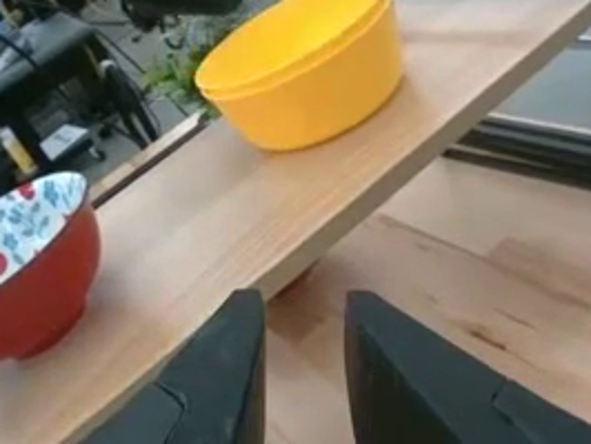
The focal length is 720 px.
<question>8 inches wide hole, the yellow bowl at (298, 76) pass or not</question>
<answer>Yes.</answer>
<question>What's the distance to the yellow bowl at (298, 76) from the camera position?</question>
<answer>Around 35.8 centimeters.</answer>
